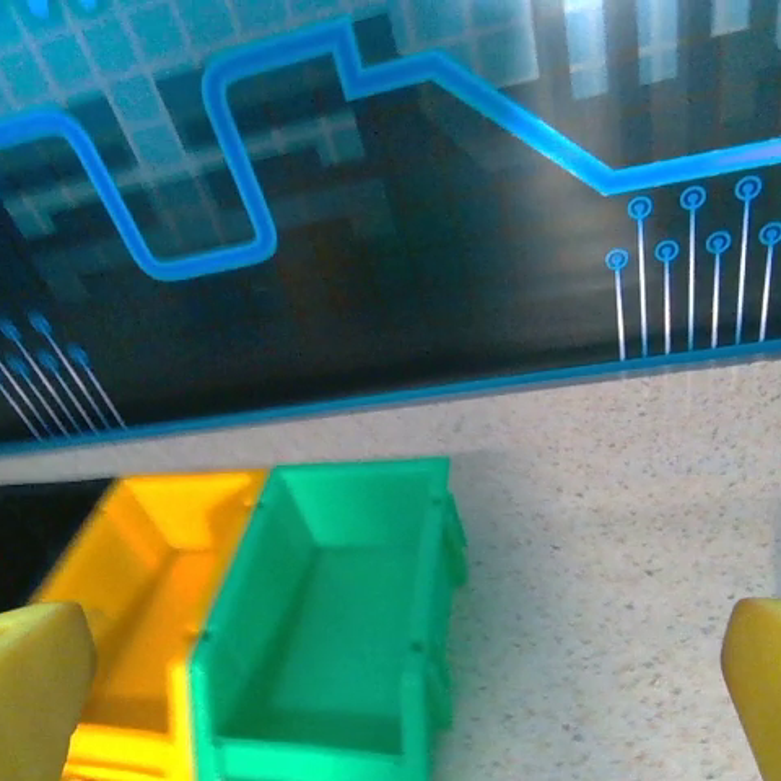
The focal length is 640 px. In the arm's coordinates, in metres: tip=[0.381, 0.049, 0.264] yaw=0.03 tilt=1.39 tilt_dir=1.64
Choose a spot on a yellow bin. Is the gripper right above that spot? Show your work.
Yellow bin: at (145, 562)
Spot straight below the gripper: below the picture
Offset right in the picture ~ -0.253 m
Offset up in the picture ~ 0.249 m
Picture right, in the arm's axes = (cos(yaw), sin(yaw)) = (cos(0.03), sin(0.03)) = (1.000, 0.030)
Picture up, in the arm's axes = (-sin(yaw), cos(yaw)) = (-0.030, 1.000)
Move = offset right * picture right + offset up * picture up = -0.253 * (1.000, 0.030) + 0.249 * (-0.030, 1.000) = (-0.260, 0.241) m
Target = tip + move = (0.381, 0.049) + (-0.260, 0.241) = (0.121, 0.290) m
Distance to move = sqrt((-0.260)**2 + 0.241**2) = 0.355 m
Lined up (within 0.02 m)? 0.355 >= 0.02, so no
